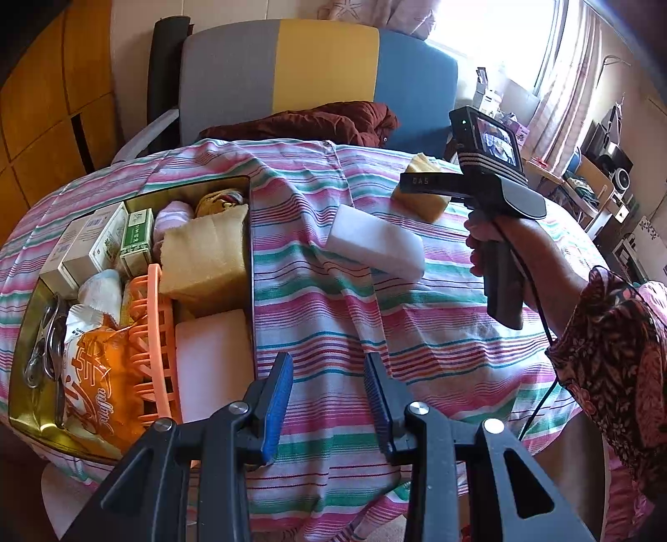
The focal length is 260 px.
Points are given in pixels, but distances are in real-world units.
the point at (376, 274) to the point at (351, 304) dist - 5.7 cm
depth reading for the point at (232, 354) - 16.8 cm
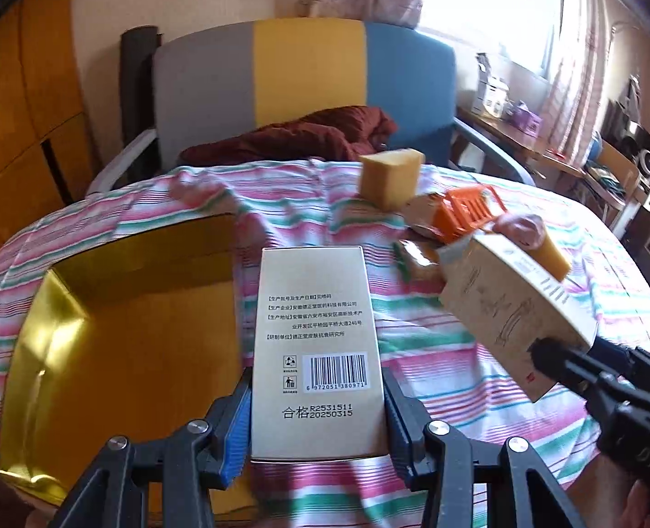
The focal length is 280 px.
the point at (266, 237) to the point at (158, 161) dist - 90.4 cm
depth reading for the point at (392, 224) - 35.7 cm
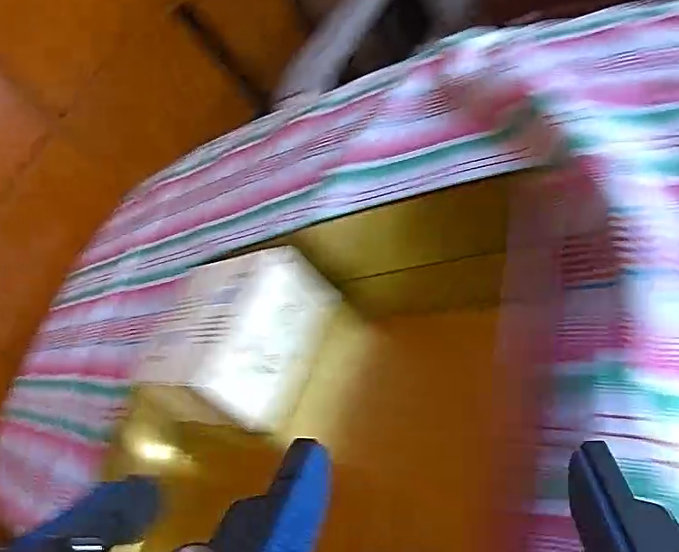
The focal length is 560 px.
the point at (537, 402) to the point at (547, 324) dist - 4.0 cm
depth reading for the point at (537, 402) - 22.1 cm
